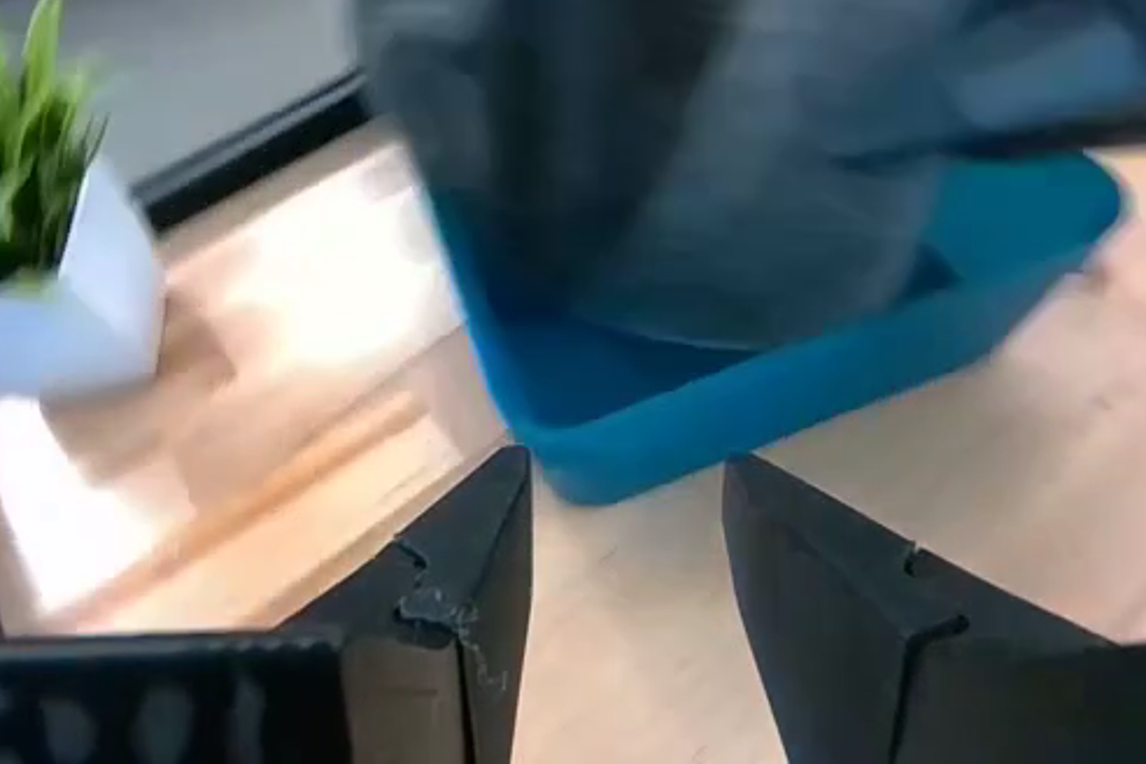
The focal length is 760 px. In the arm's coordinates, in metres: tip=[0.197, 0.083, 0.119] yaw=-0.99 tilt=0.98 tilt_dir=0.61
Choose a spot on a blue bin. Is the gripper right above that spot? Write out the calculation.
Blue bin: pixel (569, 371)
Where the gripper would land: (625, 690)
Offset right in the picture ≈ -0.016 m
Offset up in the picture ≈ 0.107 m
Picture right, in the arm's axes = (cos(yaw), sin(yaw)) = (cos(-0.99), sin(-0.99)) = (0.549, -0.836)
Picture up, in the arm's axes = (-sin(yaw), cos(yaw)) = (0.836, 0.549)
Move = offset right × picture right + offset up × picture up = -0.016 × (0.549, -0.836) + 0.107 × (0.836, 0.549) = (0.081, 0.072) m
Target = tip + move = (0.197, 0.083) + (0.081, 0.072) = (0.278, 0.155) m
Length of the move = √(0.081² + 0.072²) = 0.108 m
Lined up (within 0.02 m)? 0.108 ≥ 0.02, so no
